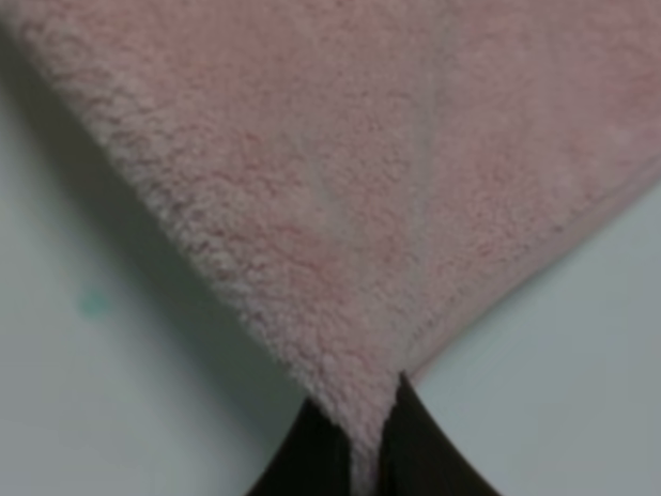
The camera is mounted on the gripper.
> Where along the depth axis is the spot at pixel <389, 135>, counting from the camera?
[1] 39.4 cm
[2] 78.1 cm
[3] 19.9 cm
[3] 19.9 cm
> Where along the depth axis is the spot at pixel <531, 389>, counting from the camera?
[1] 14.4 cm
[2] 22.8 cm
[2] 22.8 cm
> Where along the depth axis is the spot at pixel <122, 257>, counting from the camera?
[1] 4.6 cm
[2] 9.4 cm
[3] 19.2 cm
[3] 19.2 cm
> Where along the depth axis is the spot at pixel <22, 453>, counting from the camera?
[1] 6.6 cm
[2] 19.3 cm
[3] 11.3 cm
[2] 19.3 cm
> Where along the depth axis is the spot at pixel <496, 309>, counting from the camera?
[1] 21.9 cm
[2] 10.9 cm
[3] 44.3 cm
[1] 21.9 cm
